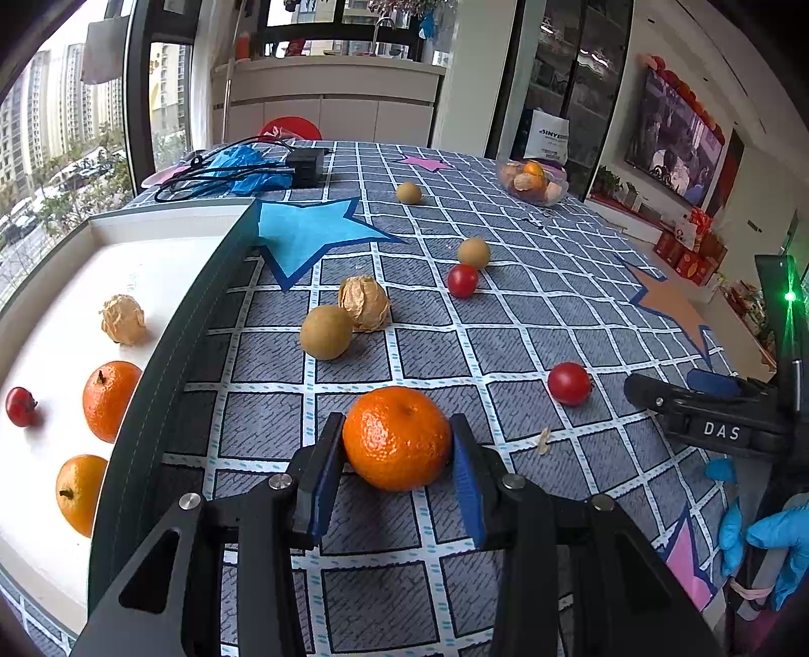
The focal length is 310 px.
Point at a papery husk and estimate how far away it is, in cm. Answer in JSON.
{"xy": [364, 302], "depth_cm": 15.7}
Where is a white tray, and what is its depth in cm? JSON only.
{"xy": [152, 253], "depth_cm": 19.5}
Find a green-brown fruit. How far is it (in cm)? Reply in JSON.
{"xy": [326, 332], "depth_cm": 13.8}
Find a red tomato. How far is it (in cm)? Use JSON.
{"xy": [569, 383], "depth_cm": 14.1}
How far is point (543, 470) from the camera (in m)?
0.123
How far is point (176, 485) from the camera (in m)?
0.095
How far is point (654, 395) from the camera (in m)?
0.135
